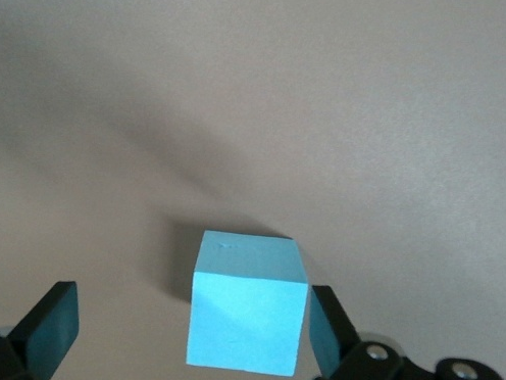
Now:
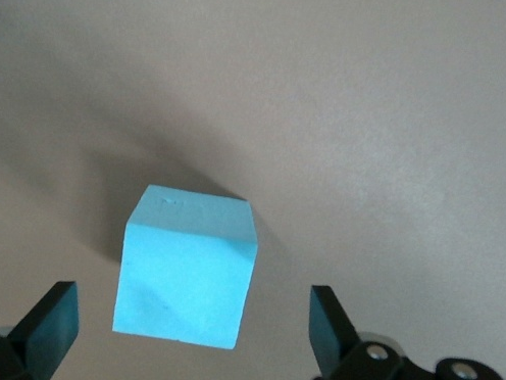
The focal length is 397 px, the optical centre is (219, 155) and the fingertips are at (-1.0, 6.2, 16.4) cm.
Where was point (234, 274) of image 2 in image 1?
[288, 308]
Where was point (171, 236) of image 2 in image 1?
[231, 279]
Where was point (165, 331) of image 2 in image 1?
[232, 362]
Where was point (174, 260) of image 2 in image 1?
[235, 300]
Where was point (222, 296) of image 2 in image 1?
[280, 329]
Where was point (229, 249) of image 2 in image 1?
[282, 288]
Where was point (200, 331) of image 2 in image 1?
[262, 361]
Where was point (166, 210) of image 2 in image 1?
[224, 255]
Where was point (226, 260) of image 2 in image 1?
[280, 297]
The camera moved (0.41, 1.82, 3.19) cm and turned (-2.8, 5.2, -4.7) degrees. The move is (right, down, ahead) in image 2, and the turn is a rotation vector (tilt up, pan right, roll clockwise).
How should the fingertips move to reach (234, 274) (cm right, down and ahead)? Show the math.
Match in image 1: (288, 308)
Lens distortion: small, but the shift is too small to rely on once the turn is undone
Estimated depth ≈ 18.2 cm
Right of the camera = (x - centre x) × depth / focal length = (234 - 219) × 18.2 / 397 = 0.7 cm
Down from the camera = (y - centre y) × depth / focal length = (274 - 155) × 18.2 / 397 = 5.5 cm
Offset = (right, down, depth) - fingertips = (0.7, 5.5, 18.2) - (-1.0, 6.2, 16.4) = (1.7, -0.7, 1.8) cm
Between the fingers? no
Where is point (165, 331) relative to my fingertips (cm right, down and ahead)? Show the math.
Match in image 1: (232, 362)
Lens distortion: small
With the camera's turn undone = (232, 362) rotated by (2.8, -5.2, 4.7) degrees = (180, 337)
Shift in x = 180 - 165 = 15 px
Pixels from centre = 180 - 219 = -39 px
Depth = (focal length × move right - pixels from centre × move ahead) / shift = (397 × 0.41 - (-39) × 3.19) / 15 = (162.77 - (-124.41)) / 15 = 287.18 / 15 = 19.1 cm
Right of the camera = (x - centre x) × depth / focal length = (165 - 219) × 19.1 / 397 = -2.6 cm
Down from the camera = (y - centre y) × depth / focal length = (331 - 155) × 19.1 / 397 = 8.5 cm
Offset = (right, down, depth) - fingertips = (-2.6, 8.5, 19.1) - (-1.0, 6.2, 16.4) = (-1.6, 2.3, 2.7) cm
Between the fingers? no
